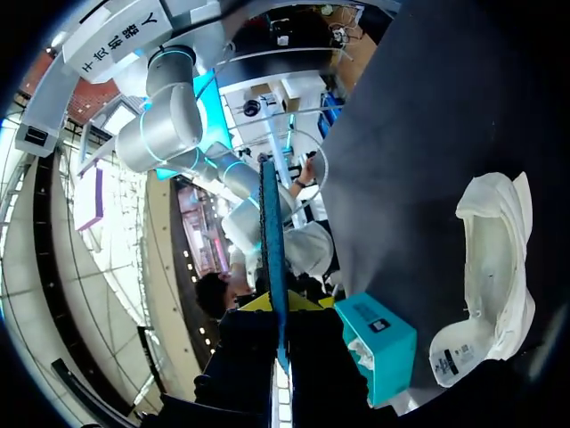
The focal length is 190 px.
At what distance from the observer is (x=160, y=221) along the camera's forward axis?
5.24 metres

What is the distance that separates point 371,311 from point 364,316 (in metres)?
0.04

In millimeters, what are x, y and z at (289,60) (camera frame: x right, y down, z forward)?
(65, -1573, 1385)

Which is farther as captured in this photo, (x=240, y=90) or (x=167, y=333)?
(x=167, y=333)

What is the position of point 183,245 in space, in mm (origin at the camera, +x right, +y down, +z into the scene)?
(-3594, 971, 6043)

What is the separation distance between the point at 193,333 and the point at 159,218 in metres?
3.97

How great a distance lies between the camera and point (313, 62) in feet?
4.68

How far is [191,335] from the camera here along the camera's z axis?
473.0 centimetres

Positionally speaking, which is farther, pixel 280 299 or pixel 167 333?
pixel 167 333

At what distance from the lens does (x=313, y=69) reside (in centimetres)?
145.1

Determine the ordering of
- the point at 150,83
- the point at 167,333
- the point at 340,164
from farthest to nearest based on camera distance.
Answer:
the point at 167,333 > the point at 340,164 > the point at 150,83

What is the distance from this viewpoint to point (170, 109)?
236 millimetres

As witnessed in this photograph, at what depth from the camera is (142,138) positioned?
0.24m

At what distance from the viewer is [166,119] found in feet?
0.79

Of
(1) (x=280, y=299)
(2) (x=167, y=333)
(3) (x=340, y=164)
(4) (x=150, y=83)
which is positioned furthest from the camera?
(2) (x=167, y=333)

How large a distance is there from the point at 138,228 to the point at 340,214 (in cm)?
633.0

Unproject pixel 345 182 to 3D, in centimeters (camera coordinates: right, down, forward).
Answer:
(22.0, -12.9, 64.0)

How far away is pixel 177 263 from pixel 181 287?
836 mm

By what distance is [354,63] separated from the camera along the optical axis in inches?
45.74

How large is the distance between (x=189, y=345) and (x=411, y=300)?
6504 mm

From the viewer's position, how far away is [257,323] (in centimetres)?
7.7

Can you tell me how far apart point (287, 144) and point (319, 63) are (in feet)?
10.75

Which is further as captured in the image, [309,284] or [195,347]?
[195,347]
